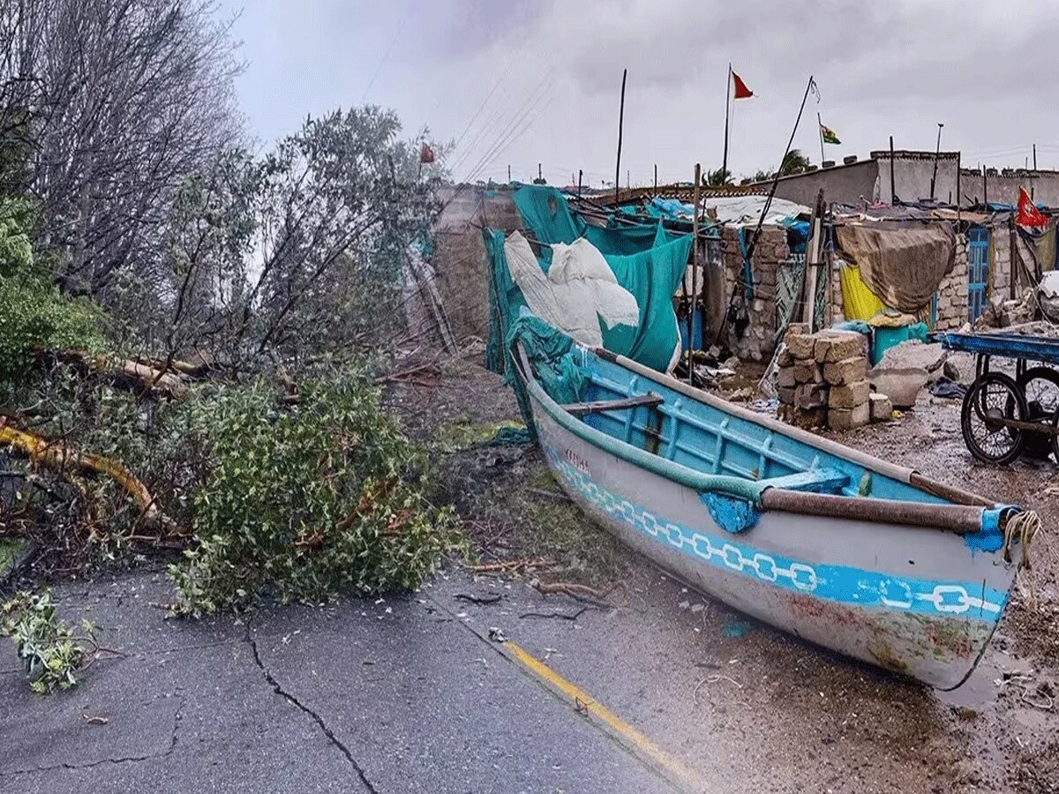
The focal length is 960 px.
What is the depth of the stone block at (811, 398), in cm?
919.5
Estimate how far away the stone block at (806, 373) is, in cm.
918.8
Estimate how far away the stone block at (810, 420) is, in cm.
925.0
